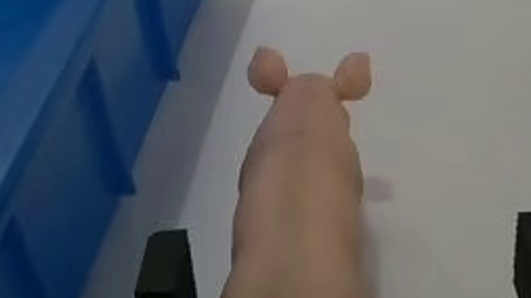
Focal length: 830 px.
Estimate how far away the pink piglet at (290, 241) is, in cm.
17.0
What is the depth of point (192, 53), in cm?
28.5
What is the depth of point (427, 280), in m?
0.217
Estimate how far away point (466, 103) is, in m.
0.266
